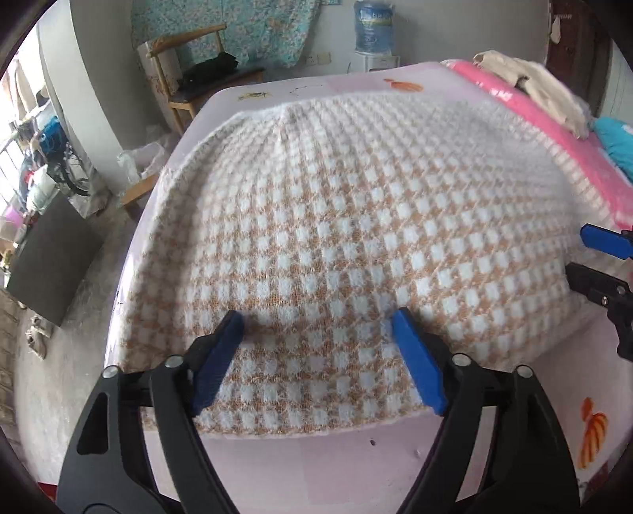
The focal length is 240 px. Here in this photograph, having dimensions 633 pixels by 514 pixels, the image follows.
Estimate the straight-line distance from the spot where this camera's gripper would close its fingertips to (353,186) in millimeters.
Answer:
76

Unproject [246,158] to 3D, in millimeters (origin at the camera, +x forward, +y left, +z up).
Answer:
(177, 56, 75)

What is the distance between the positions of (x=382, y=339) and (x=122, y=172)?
1.536 metres

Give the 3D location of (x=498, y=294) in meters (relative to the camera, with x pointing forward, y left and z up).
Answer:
(0.092, -0.089, -0.020)

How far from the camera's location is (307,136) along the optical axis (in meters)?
0.168

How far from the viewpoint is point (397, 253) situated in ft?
0.383

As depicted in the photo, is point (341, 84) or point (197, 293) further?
point (341, 84)

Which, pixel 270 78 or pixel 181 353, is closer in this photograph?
pixel 181 353

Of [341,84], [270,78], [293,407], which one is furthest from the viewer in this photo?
[270,78]

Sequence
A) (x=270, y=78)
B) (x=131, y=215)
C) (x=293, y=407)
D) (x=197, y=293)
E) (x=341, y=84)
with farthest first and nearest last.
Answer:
1. (x=270, y=78)
2. (x=131, y=215)
3. (x=341, y=84)
4. (x=197, y=293)
5. (x=293, y=407)

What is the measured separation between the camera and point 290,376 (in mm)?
102

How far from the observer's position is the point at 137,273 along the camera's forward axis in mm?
119

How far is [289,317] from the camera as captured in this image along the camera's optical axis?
111 mm

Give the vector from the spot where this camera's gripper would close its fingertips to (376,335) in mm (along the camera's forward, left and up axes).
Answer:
(-22, -29, -5)

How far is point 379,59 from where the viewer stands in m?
1.111

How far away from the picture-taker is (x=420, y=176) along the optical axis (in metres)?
0.128

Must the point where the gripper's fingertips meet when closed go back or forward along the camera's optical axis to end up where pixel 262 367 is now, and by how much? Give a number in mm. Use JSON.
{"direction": "back", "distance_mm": 25}

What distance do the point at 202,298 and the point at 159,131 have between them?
1.601 meters

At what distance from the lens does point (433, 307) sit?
10.4cm

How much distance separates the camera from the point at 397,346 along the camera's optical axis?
0.107 meters

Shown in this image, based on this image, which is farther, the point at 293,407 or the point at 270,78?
the point at 270,78

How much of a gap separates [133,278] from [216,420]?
9.5 centimetres

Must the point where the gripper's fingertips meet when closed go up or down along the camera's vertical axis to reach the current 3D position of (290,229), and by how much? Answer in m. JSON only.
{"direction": "up", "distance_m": 0.048}

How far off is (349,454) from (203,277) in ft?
0.425

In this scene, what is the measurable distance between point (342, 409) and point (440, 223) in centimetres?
10.3

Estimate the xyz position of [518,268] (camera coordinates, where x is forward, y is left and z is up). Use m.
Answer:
(0.093, -0.104, -0.008)
